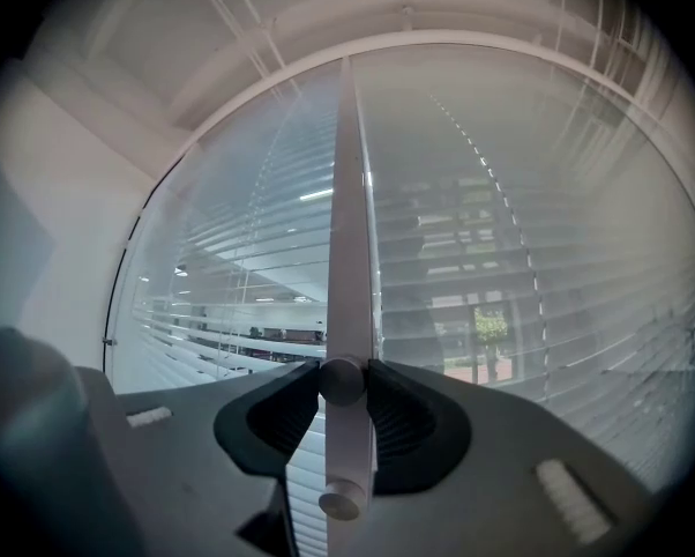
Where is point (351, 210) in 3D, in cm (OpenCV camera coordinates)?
(0.3, -5.1, 12.6)

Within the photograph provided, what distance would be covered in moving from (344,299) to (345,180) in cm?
9.6

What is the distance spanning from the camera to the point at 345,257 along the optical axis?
0.392ft

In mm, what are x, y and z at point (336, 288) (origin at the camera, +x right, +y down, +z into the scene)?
(-7, 7, 116)

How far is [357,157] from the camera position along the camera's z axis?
0.442ft

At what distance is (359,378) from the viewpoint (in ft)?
0.321

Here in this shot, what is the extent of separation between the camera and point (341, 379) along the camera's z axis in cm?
10.0

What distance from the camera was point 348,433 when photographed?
3.49 inches

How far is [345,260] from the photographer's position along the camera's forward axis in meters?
0.119

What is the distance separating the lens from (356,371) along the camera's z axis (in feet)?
0.325

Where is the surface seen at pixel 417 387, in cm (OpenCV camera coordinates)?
(3.0, 4.7, 6.5)

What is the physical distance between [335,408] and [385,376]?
0.149 ft

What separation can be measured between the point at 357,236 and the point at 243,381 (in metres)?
0.109

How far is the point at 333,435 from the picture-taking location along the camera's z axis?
0.294ft

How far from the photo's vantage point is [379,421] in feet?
0.276
